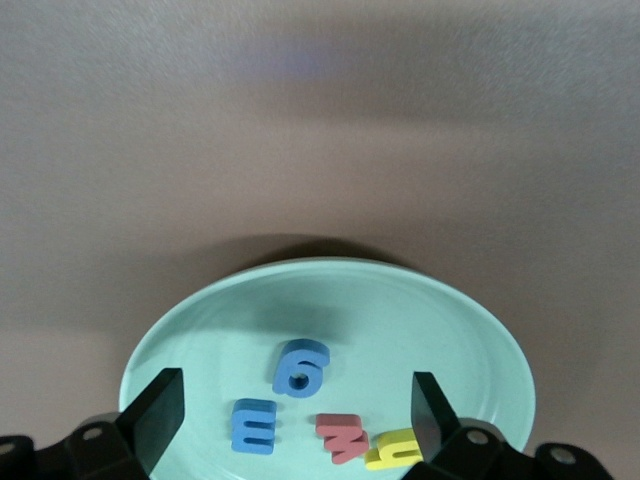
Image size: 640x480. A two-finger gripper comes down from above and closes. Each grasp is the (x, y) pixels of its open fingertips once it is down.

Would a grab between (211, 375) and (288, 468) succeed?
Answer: Yes

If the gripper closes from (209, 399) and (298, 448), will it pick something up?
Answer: Yes

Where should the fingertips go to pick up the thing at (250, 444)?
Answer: [[213, 420], [294, 426]]

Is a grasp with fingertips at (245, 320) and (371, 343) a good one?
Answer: No

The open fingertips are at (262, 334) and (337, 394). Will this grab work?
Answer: Yes

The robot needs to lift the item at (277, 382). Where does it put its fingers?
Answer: [[255, 357], [344, 373]]

